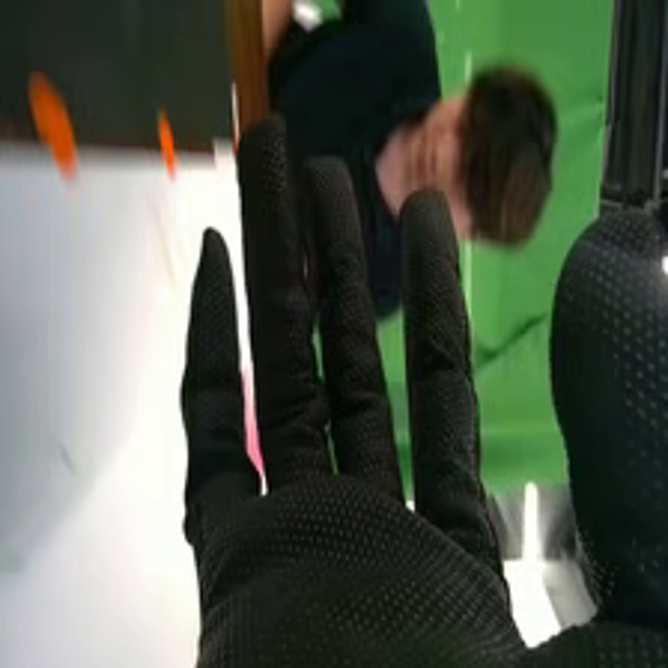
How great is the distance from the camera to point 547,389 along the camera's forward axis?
137.7 centimetres

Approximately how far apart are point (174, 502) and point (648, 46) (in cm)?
324.9

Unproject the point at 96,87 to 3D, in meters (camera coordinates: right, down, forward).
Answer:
(-0.122, -0.070, 0.169)

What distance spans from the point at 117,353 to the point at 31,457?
0.051m

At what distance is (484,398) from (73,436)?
1.454 meters

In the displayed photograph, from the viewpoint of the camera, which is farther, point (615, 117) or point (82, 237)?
point (615, 117)

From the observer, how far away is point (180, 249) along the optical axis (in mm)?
240

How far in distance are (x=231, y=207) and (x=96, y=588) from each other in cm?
21.4

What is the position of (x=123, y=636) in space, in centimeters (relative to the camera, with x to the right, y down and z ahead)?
(-11.2, 9.0, 17.6)

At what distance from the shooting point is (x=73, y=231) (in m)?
0.154

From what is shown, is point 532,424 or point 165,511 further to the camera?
point 532,424

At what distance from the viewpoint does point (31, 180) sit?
13.6cm

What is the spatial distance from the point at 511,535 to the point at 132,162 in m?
3.223

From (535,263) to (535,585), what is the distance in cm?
175.8

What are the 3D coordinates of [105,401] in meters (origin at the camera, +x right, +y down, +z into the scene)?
(-0.117, 0.020, 0.169)

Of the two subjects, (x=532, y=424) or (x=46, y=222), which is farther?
(x=532, y=424)

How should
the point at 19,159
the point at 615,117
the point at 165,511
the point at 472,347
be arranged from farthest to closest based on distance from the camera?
the point at 615,117 → the point at 472,347 → the point at 165,511 → the point at 19,159

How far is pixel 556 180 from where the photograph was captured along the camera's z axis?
1330mm

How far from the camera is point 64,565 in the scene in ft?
0.470

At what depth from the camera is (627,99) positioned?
2.405 m

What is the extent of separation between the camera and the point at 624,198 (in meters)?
2.504

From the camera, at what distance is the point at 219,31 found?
1.017 feet

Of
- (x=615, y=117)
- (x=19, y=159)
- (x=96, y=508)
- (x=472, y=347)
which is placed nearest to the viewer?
(x=19, y=159)
